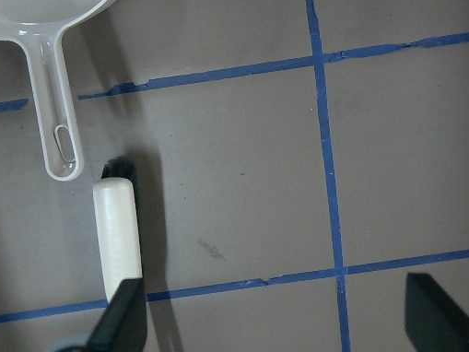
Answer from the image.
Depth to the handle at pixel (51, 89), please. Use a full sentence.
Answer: From where the picture was taken, the handle at pixel (51, 89) is about 0.375m away.
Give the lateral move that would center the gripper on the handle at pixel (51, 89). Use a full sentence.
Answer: The left/right displacement of the handle at pixel (51, 89) relative to the tool tip is 0.178m to the left.
